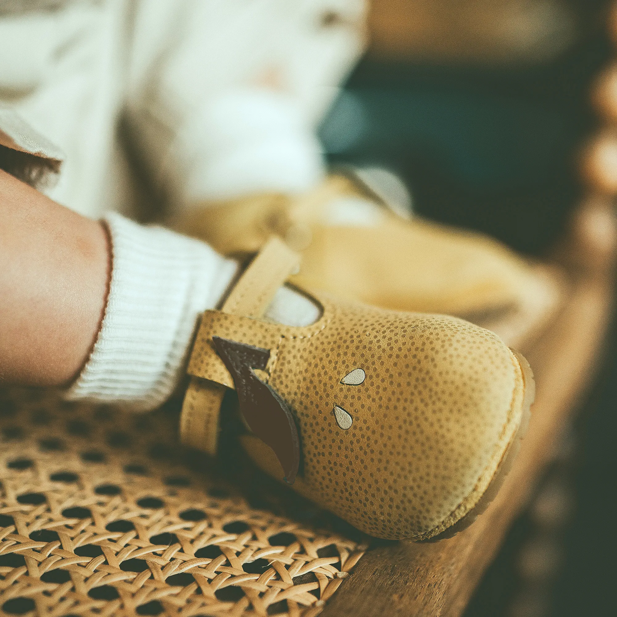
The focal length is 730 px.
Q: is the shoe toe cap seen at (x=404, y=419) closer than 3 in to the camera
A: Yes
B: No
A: B
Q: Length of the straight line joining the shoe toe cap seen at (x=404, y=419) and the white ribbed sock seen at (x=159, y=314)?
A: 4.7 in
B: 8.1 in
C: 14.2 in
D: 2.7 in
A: D
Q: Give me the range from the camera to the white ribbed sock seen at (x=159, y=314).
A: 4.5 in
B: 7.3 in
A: B
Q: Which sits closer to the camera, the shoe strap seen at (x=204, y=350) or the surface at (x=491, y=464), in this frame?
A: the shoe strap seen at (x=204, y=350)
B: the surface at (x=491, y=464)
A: B
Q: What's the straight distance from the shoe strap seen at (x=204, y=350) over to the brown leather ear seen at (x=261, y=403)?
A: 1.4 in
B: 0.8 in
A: B
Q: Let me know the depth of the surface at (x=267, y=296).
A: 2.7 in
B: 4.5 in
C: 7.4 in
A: C
